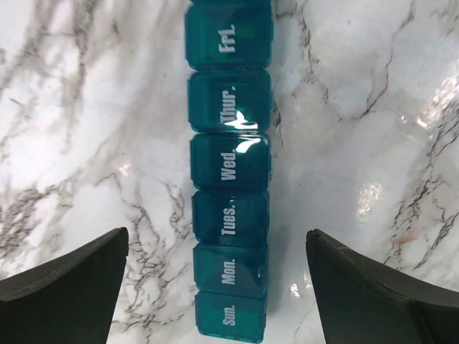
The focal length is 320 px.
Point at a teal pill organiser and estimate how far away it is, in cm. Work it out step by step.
Location: (229, 100)
Endpoints: (188, 102), (272, 100)
Size in the image = sqrt((272 - 188)^2 + (102 - 100)^2) = 84 px
Real size: about 4.0 cm
Distance = focal length * real size / size in the image = 320 * 4.0 / 84 = 15.2 cm
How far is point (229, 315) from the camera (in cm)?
17.2
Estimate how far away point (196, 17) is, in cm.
14.0
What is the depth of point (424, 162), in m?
0.155
